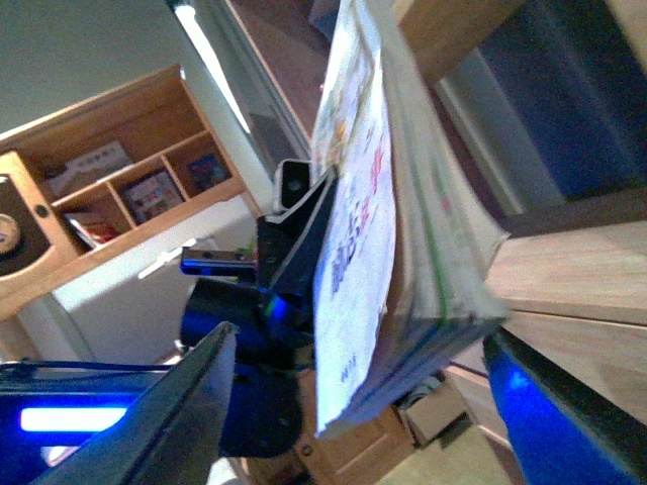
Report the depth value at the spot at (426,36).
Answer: 499 mm
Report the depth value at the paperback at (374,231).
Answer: 114 mm
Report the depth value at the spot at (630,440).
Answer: 63 mm
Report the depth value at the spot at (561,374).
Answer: 77 mm
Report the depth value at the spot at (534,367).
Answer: 81 mm
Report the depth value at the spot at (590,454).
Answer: 68 mm
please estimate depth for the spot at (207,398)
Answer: 86 mm
